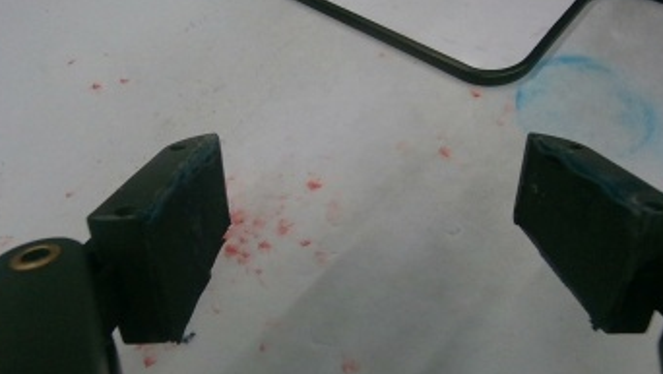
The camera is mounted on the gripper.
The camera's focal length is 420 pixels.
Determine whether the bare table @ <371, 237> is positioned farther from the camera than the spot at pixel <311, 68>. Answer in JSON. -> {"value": false}
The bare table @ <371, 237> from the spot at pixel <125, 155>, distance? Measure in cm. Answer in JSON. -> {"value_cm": 9.8}
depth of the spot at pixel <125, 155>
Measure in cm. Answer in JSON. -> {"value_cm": 16.0}
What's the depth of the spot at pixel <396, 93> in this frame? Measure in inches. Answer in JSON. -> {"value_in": 6.2}
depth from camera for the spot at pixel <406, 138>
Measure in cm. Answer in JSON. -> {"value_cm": 14.7}
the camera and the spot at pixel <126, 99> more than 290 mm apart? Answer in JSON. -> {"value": false}
